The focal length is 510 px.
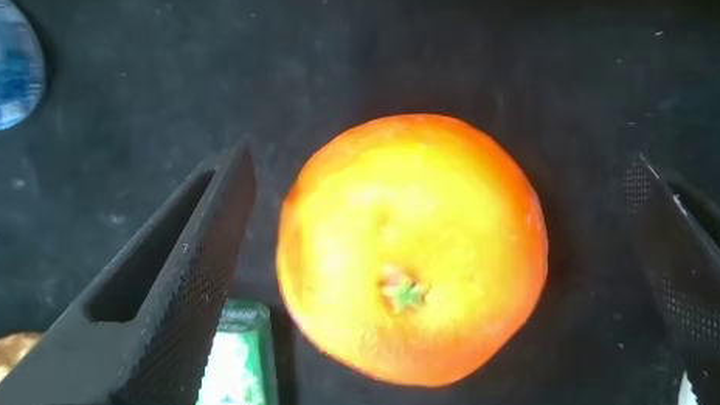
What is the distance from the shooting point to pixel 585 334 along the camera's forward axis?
0.167 m

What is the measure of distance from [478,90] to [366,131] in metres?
0.044

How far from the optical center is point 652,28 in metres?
0.134

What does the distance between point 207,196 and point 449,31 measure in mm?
85

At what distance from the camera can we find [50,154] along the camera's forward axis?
0.602ft

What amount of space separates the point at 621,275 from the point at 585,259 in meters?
0.013

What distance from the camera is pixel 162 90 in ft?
0.549

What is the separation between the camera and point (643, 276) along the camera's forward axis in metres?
0.157

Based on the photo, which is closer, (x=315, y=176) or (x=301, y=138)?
(x=315, y=176)

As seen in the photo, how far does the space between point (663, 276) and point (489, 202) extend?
0.040 m

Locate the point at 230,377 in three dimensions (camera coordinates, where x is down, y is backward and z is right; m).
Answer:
(0.061, -0.179, -0.044)

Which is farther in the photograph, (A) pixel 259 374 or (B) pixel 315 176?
(A) pixel 259 374

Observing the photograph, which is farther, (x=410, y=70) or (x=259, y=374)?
(x=259, y=374)

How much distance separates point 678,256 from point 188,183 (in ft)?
0.335

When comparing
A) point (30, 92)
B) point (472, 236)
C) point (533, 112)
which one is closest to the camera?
point (472, 236)

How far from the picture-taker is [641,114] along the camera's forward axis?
0.142 metres

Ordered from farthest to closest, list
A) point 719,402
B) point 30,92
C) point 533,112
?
point 30,92 > point 533,112 > point 719,402

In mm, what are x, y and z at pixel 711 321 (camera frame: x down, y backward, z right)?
(21, -85, 63)

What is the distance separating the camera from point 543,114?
0.147m

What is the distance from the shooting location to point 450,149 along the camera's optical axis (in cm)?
11.7

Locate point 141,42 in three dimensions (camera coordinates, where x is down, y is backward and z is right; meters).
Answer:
(-0.051, -0.163, -0.069)

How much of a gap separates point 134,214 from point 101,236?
0.67 inches

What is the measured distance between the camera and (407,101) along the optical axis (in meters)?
0.154
